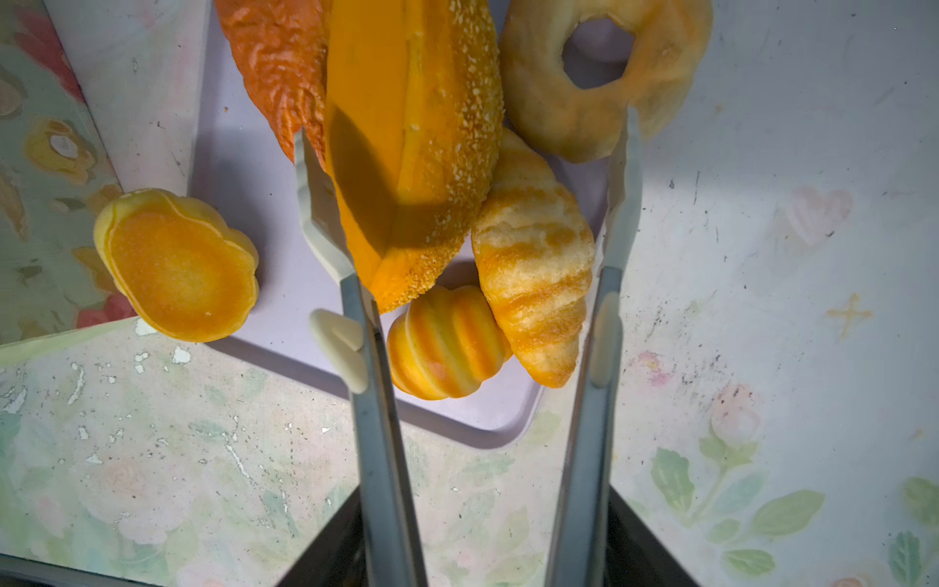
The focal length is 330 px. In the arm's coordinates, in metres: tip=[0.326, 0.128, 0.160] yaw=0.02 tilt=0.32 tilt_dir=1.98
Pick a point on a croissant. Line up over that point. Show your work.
Croissant: pixel (533, 274)
Where the gripper would land: (496, 362)
Offset right in the image ≈ 0.020 m
Offset up in the image ≈ 0.053 m
Image right, in the arm's axes = (cos(yaw), sin(yaw)) = (cos(0.02), sin(0.02)) = (1.000, 0.020)
Image up, in the arm's axes = (-sin(yaw), cos(yaw)) = (-0.020, 1.000)
Move = offset right × image right + offset up × image up = 0.020 × (1.000, 0.020) + 0.053 × (-0.020, 1.000) = (0.019, 0.053) m
Goal = tip + move = (0.326, 0.128) + (0.019, 0.053) = (0.345, 0.181) m
Length of the move = √(0.019² + 0.053²) = 0.056 m
Already lined up (within 0.02 m)? 0.056 ≥ 0.02, so no
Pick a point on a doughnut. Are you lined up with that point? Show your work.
Doughnut: pixel (538, 111)
Where the gripper would land: (496, 362)
Offset right in the image ≈ 0.023 m
Offset up in the image ≈ 0.133 m
Image right, in the arm's axes = (cos(yaw), sin(yaw)) = (cos(0.02), sin(0.02)) = (1.000, 0.020)
Image up, in the arm's axes = (-sin(yaw), cos(yaw)) = (-0.020, 1.000)
Move = offset right × image right + offset up × image up = 0.023 × (1.000, 0.020) + 0.133 × (-0.020, 1.000) = (0.020, 0.133) m
Goal = tip + move = (0.326, 0.128) + (0.020, 0.133) = (0.346, 0.261) m
Length of the move = √(0.020² + 0.133²) = 0.134 m
Lined up (within 0.02 m)? 0.134 ≥ 0.02, so no
